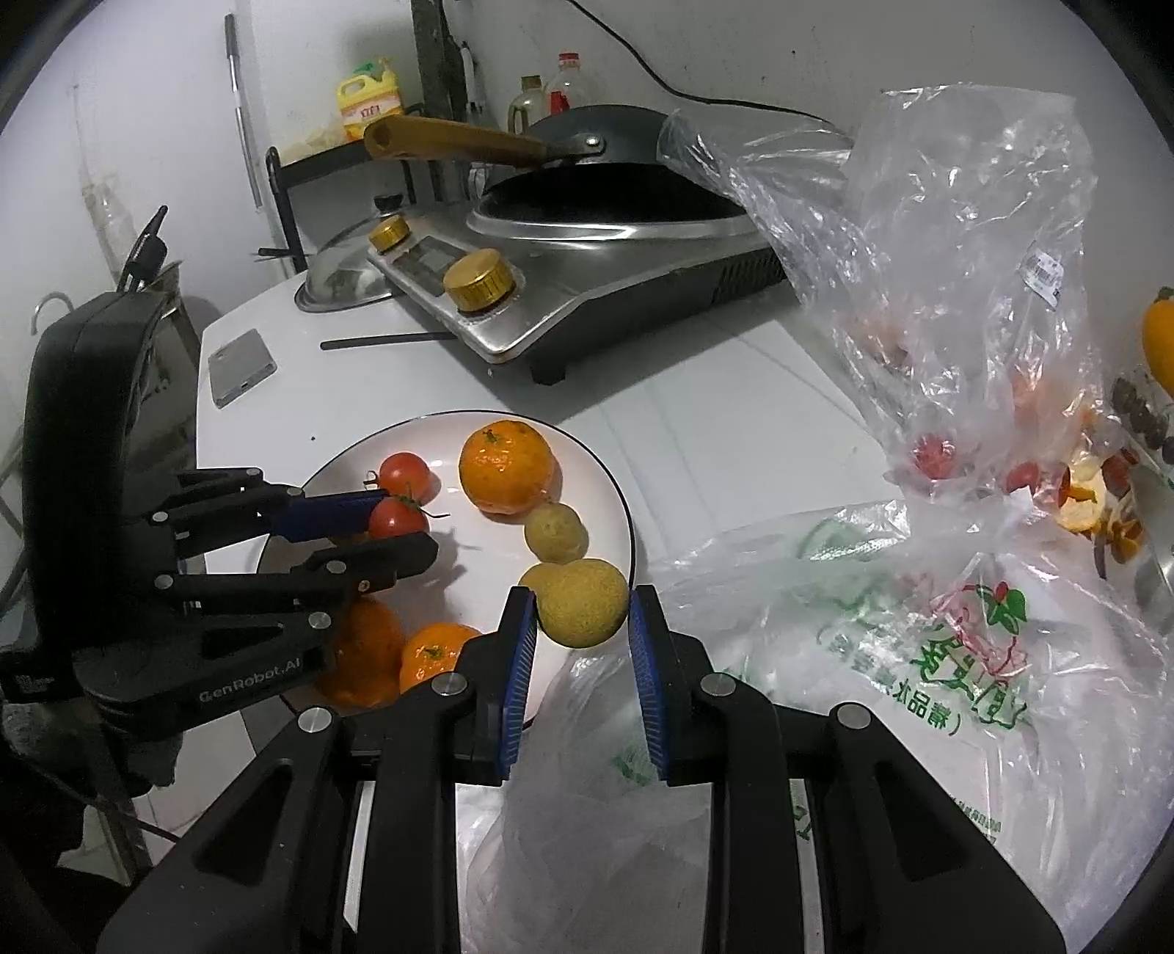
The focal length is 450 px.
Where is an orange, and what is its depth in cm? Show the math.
Location: (507, 461)
Edge pixels: (464, 489), (548, 447)
Span in pixels = √((548 − 464)² + (489 − 447)²) = 94 px
Real span ≈ 4.3 cm
Distance = focal length × real span / span in pixels = 450 × 4.3 / 94 = 20.6 cm
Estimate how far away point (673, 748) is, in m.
0.066
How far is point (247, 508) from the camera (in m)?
0.144
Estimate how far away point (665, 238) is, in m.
0.280
